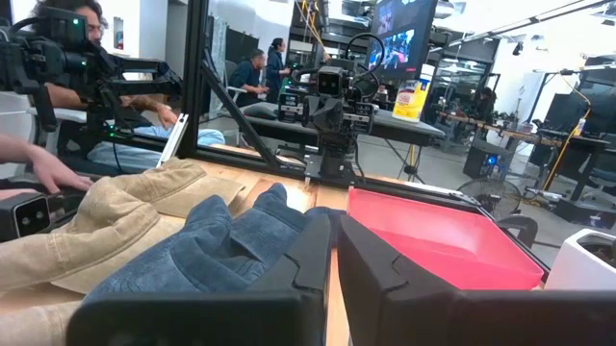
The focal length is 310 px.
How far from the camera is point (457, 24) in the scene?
15.077ft

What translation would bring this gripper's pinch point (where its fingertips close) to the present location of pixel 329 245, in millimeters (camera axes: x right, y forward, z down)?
(-5, -29, 0)

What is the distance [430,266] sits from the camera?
1.320 ft

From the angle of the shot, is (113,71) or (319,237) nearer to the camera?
(319,237)

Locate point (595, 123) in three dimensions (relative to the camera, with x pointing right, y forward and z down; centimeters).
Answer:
(312.6, 333.7, -55.2)

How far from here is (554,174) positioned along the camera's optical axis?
11.311 feet

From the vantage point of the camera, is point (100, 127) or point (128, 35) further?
point (128, 35)

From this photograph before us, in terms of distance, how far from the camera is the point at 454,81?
16.279 ft

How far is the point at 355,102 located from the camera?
638 mm

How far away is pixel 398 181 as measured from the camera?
2.879 ft

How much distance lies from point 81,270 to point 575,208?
4.293 meters

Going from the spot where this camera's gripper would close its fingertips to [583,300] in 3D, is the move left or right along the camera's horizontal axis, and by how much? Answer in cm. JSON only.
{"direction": "right", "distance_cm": 2.2}

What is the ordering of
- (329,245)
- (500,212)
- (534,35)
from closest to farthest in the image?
(329,245) < (500,212) < (534,35)

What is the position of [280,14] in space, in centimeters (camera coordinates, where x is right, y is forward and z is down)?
(-39.2, 473.4, -243.8)

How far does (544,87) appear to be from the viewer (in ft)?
13.916

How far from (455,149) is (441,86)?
104.4 cm

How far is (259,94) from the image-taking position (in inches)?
159.80

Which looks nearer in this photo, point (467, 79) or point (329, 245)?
point (329, 245)

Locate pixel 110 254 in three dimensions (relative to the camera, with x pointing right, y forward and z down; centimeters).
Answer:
(-20.4, 32.2, 8.3)

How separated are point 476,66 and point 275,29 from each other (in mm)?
3167

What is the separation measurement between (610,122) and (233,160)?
4.186 metres

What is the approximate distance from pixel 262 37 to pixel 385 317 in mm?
5255

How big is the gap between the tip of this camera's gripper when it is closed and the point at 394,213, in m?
0.487

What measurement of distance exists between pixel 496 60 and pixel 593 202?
8.134 ft

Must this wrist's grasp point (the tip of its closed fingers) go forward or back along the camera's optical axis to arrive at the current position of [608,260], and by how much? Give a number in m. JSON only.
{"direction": "forward", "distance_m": 0.203}

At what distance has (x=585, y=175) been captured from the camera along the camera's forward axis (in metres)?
3.267

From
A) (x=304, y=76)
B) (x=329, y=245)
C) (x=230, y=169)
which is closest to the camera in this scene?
(x=329, y=245)
